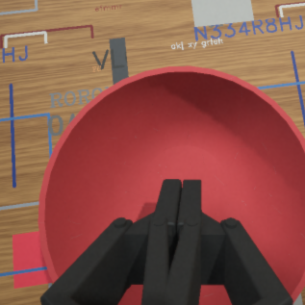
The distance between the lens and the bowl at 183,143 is 17.3 centimetres.
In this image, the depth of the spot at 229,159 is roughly 16.8 centimetres.
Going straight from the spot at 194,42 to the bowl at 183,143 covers 7.3 centimetres.
